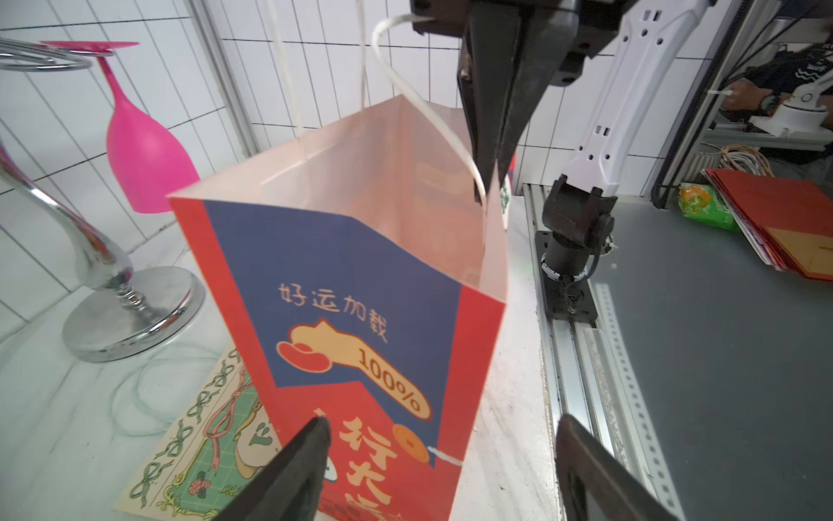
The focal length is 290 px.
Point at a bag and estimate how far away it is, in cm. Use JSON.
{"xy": [348, 246], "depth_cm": 9.4}
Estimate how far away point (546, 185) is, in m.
0.70
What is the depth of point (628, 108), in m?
0.33
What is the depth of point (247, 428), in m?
0.30
